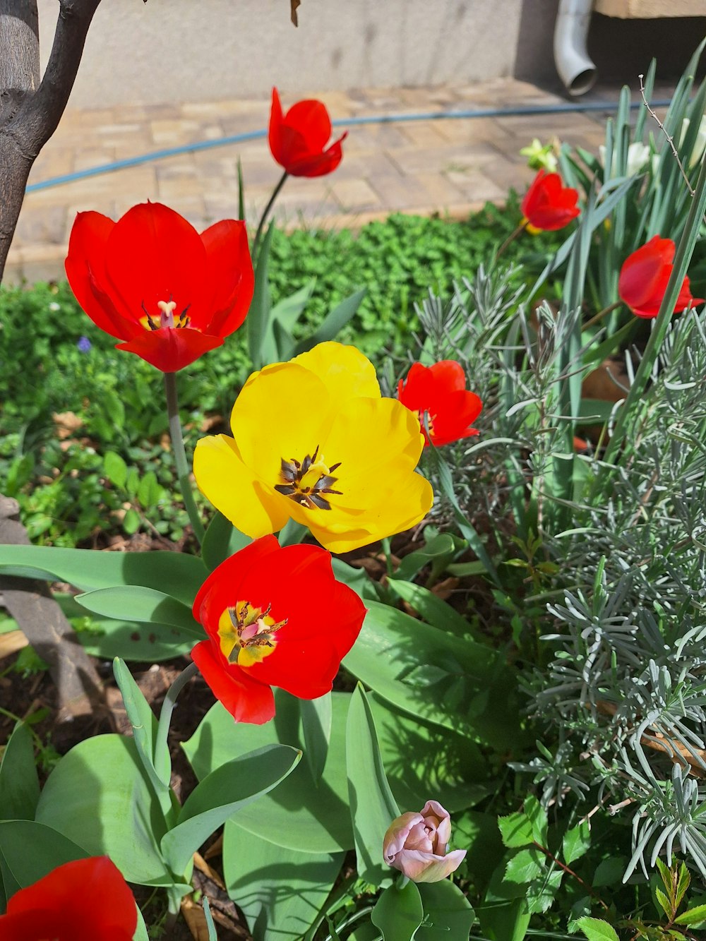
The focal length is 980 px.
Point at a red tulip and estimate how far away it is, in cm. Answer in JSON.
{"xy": [160, 282], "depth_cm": 45.3}
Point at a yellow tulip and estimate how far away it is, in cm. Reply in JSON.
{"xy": [316, 454], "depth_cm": 43.2}
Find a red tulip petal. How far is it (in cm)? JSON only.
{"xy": [93, 273], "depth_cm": 42.9}
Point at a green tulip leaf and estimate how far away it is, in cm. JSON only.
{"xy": [368, 790], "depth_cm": 45.3}
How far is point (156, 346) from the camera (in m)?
0.410
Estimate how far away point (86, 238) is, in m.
0.424
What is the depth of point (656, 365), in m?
0.553
